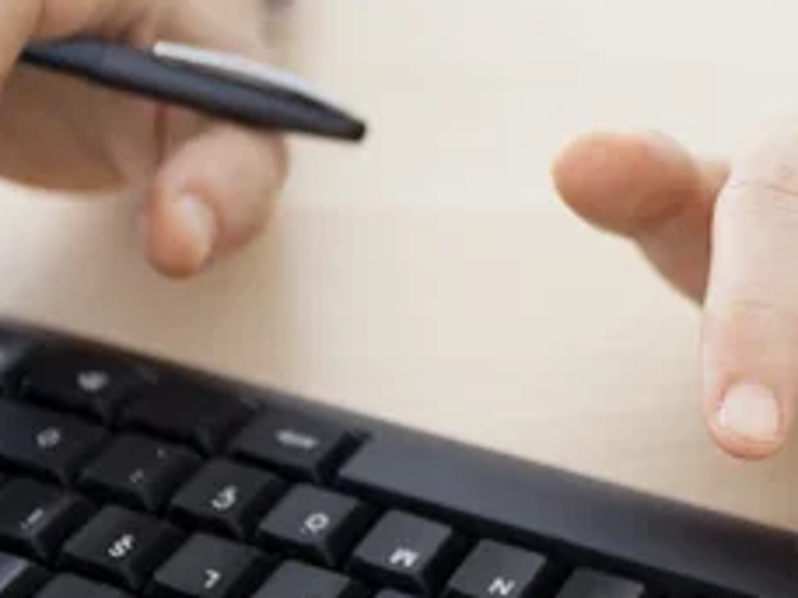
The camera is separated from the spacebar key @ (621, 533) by 55.4 cm.
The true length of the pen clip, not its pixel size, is 4.5 cm.
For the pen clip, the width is 0.5 cm.
